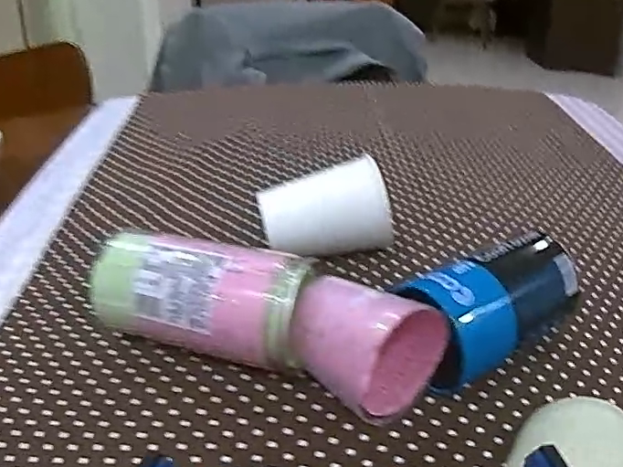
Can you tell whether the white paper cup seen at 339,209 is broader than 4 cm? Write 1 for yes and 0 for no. 1
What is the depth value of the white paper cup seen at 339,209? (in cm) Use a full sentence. From the viewpoint of this photo, the white paper cup seen at 339,209 is 38.3 cm away.
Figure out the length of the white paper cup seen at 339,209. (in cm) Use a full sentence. At its longest, the white paper cup seen at 339,209 measures roughly 8.8 cm.
